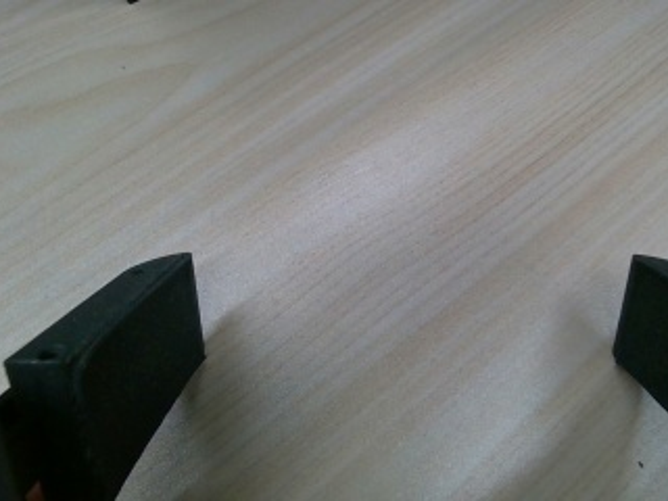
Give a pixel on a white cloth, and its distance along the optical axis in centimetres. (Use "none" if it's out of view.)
none

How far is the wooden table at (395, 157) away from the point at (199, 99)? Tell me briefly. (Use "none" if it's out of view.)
~8.3 centimetres

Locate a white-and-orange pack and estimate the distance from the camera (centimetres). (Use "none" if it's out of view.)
none

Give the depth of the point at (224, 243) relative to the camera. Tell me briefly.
Roughly 15.4 centimetres from the viewpoint.

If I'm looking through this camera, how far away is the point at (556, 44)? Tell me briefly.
It's 18.2 centimetres away.

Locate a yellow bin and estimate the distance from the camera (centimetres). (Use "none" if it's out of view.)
none

